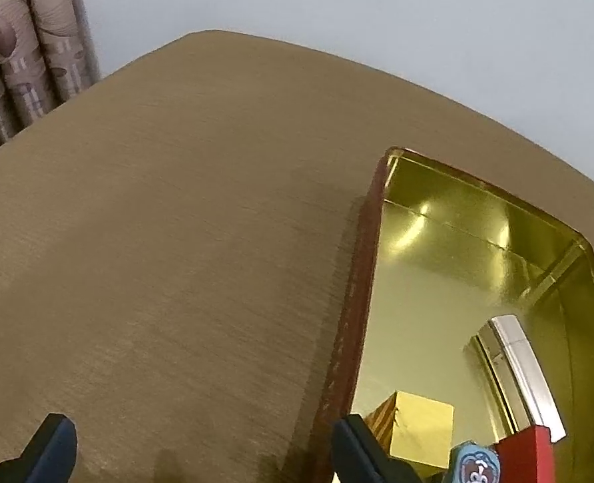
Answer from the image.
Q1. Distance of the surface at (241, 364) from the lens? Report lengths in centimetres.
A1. Around 20 centimeters.

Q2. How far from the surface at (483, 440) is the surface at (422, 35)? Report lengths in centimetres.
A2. Around 43 centimeters.

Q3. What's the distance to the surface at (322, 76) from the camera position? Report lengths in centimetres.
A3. Around 43 centimeters.

